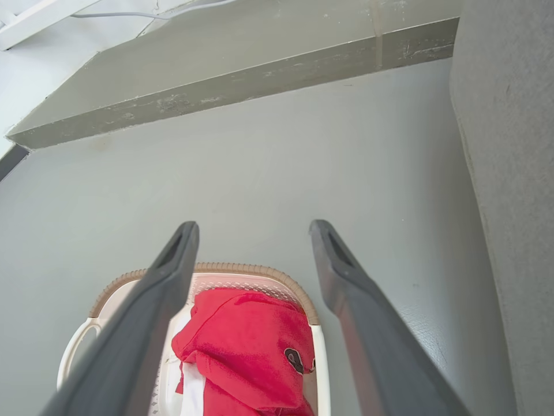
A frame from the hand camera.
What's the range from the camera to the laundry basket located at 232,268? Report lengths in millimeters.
296 millimeters
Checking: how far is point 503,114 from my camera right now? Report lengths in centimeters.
21.9 centimeters
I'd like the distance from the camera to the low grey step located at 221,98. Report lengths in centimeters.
57.0 centimeters
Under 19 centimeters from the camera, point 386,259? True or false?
false
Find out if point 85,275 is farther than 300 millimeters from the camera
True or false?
true
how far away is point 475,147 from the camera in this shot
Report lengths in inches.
10.8 inches
